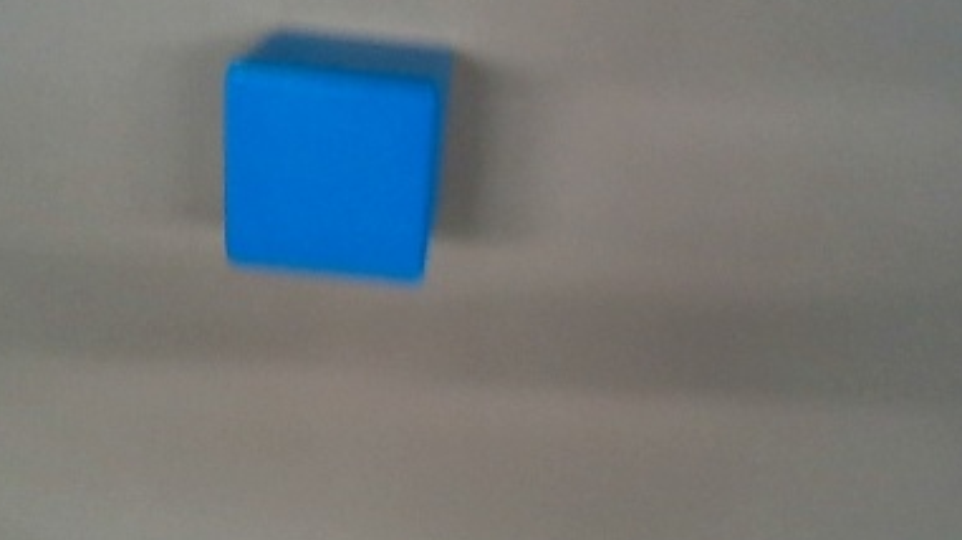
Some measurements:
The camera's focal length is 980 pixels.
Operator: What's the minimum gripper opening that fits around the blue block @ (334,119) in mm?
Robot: 50
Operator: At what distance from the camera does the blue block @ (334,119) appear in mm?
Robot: 224
